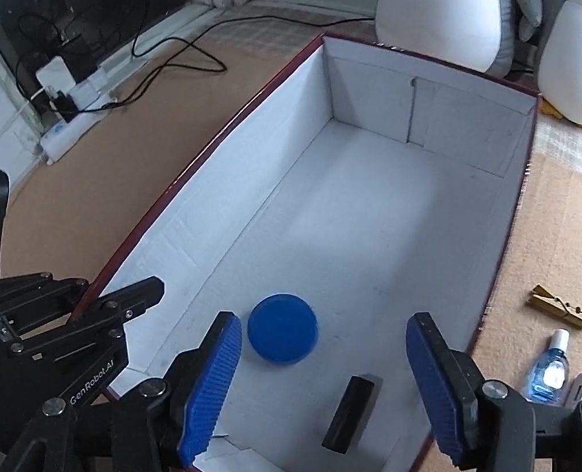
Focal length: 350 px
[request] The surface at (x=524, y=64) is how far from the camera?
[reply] About 36.9 centimeters.
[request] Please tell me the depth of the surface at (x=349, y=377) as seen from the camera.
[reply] About 22.7 centimeters.
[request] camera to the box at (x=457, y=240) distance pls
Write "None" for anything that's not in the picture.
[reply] About 26.3 centimeters.
